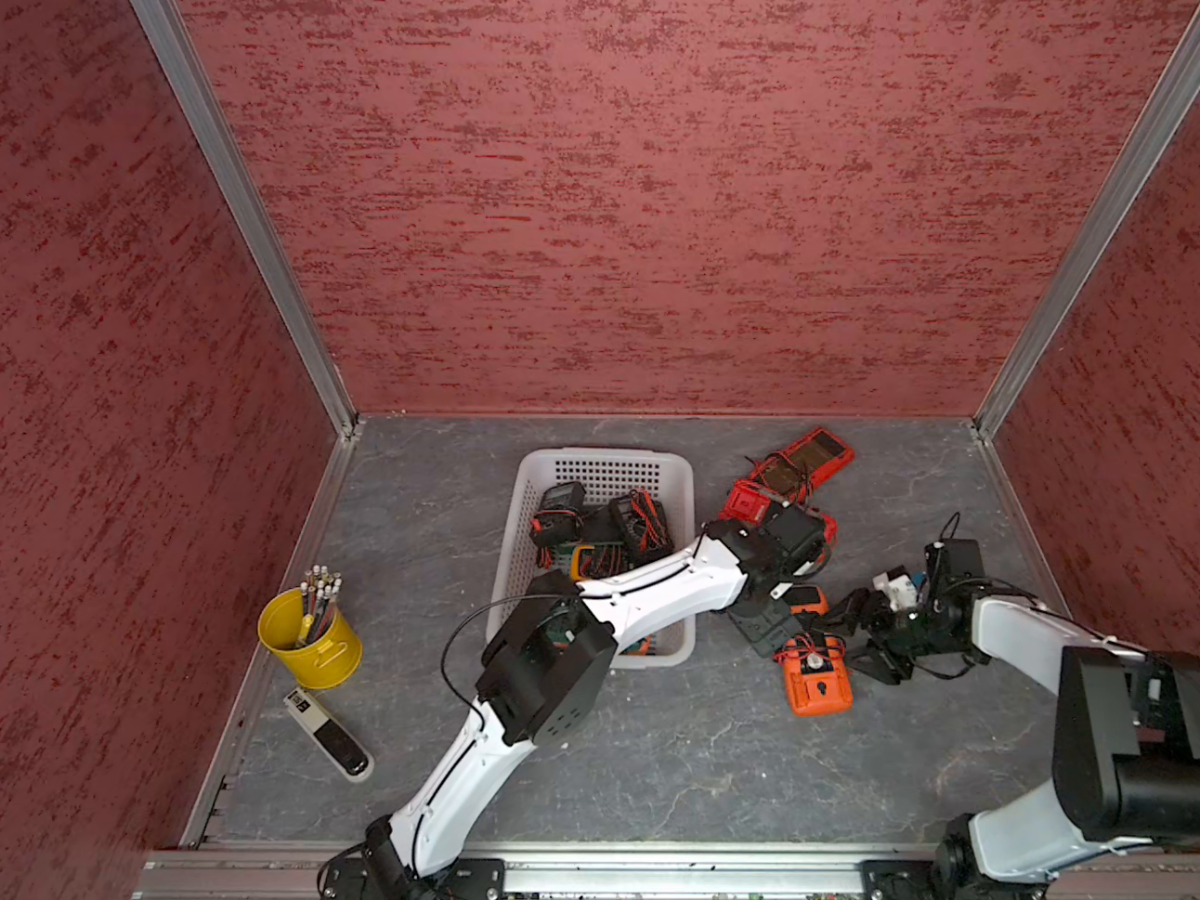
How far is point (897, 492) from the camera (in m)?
1.13
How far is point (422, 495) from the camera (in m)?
1.13
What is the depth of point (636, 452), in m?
1.04
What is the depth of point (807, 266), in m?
1.02
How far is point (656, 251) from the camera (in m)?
1.00
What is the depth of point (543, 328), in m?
1.11
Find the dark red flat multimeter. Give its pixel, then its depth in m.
(805, 463), 1.128 m
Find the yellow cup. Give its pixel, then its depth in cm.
(328, 661), 85.8 cm
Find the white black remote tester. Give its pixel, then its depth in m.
(317, 723), 0.831 m
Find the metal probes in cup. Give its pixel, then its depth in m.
(320, 586), 0.809 m
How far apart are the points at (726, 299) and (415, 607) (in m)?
0.67
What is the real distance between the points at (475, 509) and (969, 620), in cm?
74.0
